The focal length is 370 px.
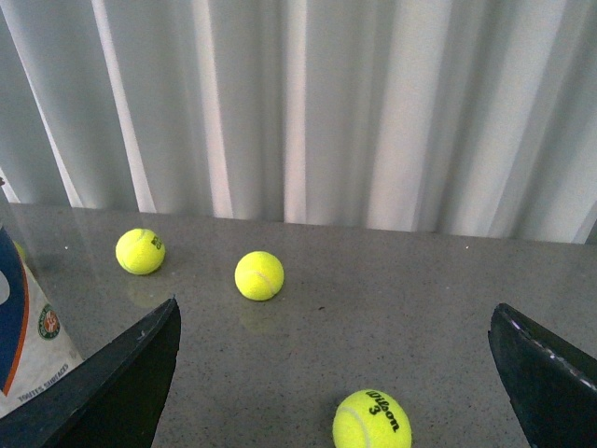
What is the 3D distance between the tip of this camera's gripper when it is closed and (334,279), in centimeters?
46.8

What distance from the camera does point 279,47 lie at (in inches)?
22.60

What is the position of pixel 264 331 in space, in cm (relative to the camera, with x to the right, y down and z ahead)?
(-4.4, 13.1, 47.1)

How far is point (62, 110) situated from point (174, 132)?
0.189 m

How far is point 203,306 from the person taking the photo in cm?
50.7

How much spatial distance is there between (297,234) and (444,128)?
1.015 ft

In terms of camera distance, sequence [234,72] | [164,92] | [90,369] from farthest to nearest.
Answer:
[164,92], [234,72], [90,369]

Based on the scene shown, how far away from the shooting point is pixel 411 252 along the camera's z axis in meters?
0.632

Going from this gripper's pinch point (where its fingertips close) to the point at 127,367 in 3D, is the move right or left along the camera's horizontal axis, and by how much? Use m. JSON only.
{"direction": "left", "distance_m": 0.042}

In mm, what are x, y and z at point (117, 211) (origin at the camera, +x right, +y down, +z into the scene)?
(-359, -34, 730)

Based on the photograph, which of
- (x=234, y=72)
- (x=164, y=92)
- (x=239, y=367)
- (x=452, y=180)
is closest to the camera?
(x=239, y=367)

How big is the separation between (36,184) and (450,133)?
2.590 ft

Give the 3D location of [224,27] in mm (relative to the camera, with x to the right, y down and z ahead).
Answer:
(-111, -299, 549)

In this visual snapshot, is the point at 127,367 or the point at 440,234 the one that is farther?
the point at 440,234

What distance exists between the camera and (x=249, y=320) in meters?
0.486

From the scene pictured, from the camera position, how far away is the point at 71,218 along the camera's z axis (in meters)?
0.700

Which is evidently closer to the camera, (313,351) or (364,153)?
(313,351)

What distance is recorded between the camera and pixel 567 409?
74mm

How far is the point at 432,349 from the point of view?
1.479ft

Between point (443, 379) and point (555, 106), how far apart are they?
474 mm

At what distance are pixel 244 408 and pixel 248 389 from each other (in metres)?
0.022

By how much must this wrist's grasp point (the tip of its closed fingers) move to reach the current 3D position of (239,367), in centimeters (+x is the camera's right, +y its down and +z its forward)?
(-7.6, 13.6, 32.3)

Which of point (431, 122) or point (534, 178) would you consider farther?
point (534, 178)

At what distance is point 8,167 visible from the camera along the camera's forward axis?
708 millimetres

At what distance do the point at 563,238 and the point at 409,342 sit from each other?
0.436 metres

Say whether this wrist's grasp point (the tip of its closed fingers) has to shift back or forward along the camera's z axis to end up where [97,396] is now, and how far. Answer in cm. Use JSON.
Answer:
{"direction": "back", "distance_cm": 3.5}

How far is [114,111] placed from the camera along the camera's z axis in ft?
2.105
